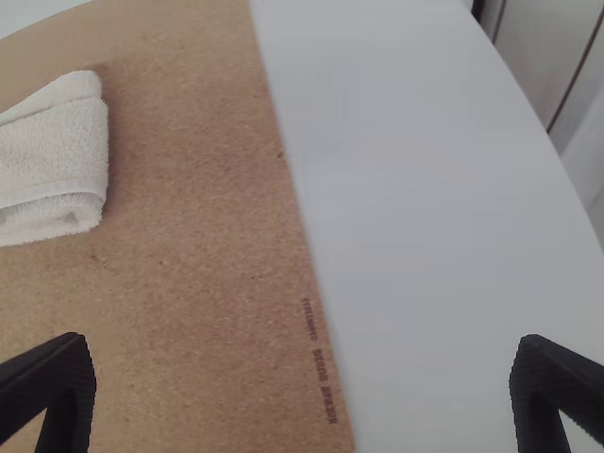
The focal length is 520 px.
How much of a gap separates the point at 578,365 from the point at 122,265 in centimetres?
26.9

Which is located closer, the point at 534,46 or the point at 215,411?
the point at 215,411

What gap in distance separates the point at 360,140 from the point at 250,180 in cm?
7.4

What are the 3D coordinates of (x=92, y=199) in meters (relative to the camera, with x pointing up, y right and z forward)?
(0.023, -0.129, 0.286)

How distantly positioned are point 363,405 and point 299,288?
7.3 cm

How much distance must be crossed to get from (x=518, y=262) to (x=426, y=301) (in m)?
0.063

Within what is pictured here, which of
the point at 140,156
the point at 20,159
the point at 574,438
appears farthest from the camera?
the point at 140,156

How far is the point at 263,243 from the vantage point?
0.968ft

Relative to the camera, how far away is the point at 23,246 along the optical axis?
301mm

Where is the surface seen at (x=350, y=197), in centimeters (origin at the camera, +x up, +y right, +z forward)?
(2.4, 2.5, 30.7)

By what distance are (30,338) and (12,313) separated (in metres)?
0.024

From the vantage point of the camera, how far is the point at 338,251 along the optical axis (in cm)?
29.3

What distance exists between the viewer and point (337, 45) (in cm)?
36.3

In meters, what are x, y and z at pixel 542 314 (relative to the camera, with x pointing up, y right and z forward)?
(-0.044, 0.135, 0.270)

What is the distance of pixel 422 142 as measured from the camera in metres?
0.323

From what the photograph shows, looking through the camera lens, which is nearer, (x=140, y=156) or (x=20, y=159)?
(x=20, y=159)

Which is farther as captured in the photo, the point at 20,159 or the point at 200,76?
the point at 200,76

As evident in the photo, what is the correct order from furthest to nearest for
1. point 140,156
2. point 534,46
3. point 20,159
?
point 534,46
point 140,156
point 20,159

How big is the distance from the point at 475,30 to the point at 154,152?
0.264 meters

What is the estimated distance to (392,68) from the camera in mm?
351

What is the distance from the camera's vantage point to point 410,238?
0.295m

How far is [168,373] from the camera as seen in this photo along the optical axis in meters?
0.266

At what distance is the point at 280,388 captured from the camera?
26.1cm
